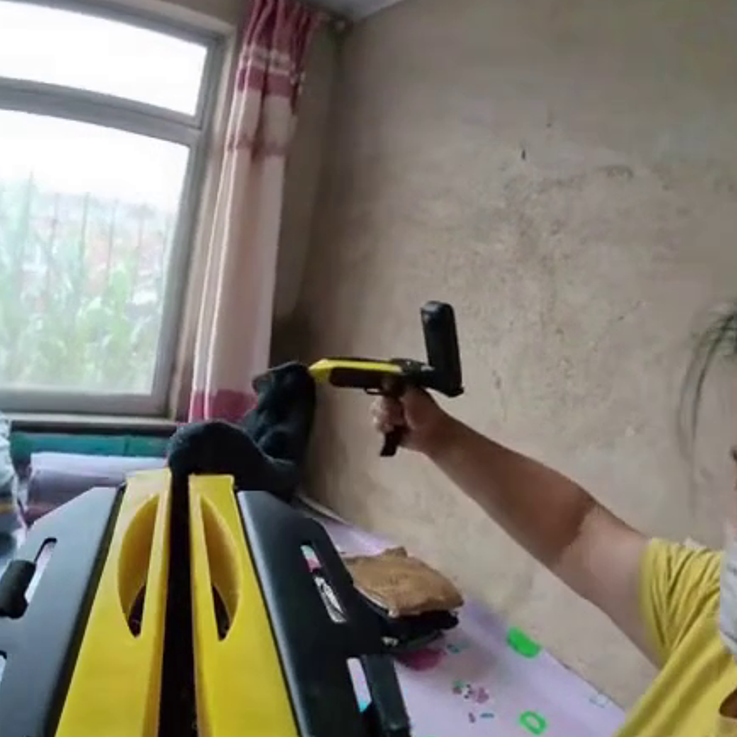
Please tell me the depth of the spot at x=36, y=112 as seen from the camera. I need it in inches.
It's 60.2 in away.

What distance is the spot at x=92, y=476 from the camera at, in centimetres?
I'd say 137.6 cm.

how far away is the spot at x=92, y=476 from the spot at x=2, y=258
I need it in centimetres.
Close to 105.6 cm.

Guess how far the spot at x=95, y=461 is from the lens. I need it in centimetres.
Roughly 148.1 cm.

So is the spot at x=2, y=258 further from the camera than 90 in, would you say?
no

